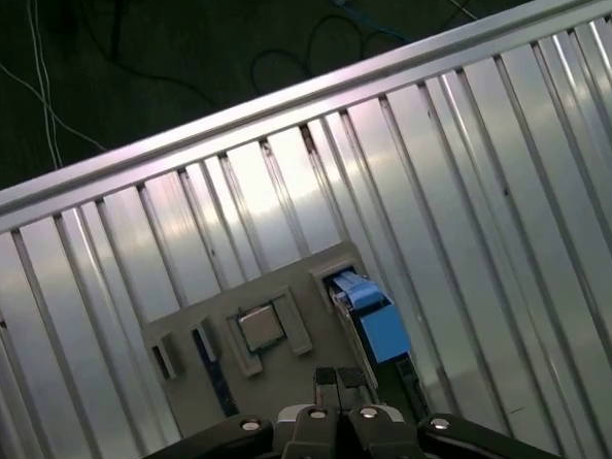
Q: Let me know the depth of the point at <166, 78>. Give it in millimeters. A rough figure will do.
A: approx. 1208 mm
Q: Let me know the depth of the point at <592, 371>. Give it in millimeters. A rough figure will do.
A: approx. 383 mm
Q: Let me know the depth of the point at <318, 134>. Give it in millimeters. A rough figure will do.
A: approx. 383 mm
